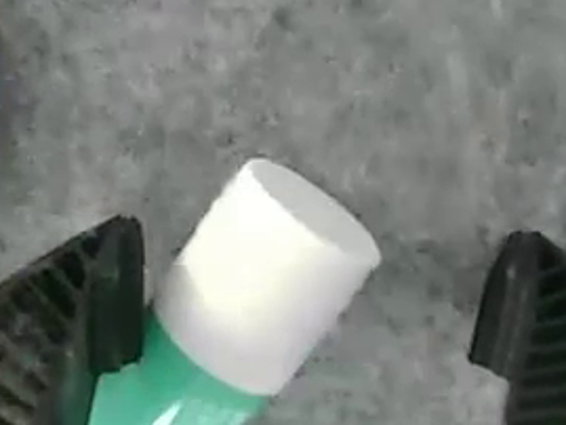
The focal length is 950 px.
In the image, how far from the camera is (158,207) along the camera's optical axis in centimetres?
12.9

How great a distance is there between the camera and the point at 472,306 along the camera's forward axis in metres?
0.127

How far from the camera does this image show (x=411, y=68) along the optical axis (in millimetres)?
121

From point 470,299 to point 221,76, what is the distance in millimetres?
43

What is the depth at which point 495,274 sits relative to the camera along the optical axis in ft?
0.405

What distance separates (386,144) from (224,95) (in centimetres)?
2.2

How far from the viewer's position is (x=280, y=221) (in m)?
0.114

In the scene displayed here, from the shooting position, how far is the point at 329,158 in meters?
0.125

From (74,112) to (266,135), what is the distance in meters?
0.026

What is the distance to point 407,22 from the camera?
0.120 meters

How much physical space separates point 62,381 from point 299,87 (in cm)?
4.8

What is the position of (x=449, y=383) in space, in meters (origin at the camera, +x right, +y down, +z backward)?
(0.022, 0.022, -0.130)

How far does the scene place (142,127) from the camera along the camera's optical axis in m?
0.127

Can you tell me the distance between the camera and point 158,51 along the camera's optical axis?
0.407ft

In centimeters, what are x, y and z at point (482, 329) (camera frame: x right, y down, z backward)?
(2.5, 1.4, -12.2)

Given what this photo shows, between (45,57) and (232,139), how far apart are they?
0.028 metres

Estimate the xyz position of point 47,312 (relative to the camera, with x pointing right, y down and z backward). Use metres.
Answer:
(-0.027, 0.011, -0.109)
